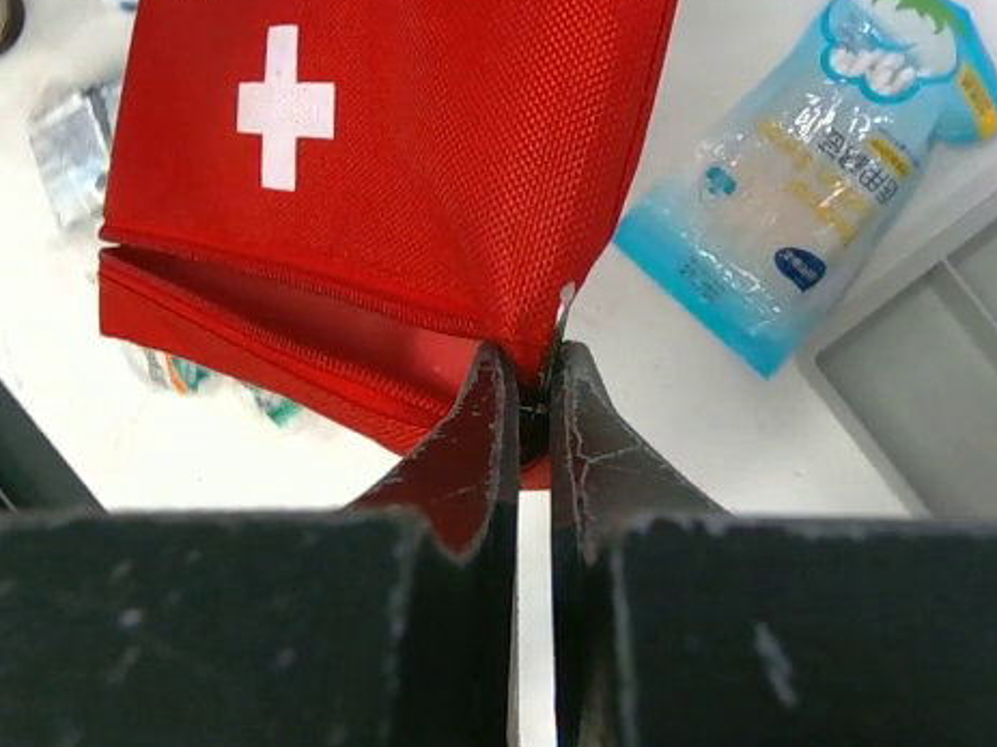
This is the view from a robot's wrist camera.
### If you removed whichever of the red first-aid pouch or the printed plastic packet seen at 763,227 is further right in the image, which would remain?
the red first-aid pouch

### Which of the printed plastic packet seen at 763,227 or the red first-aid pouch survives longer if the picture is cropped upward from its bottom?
the red first-aid pouch

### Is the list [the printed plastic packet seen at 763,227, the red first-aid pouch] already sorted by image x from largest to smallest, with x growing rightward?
yes

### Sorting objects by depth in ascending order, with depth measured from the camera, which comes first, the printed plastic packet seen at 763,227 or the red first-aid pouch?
the red first-aid pouch

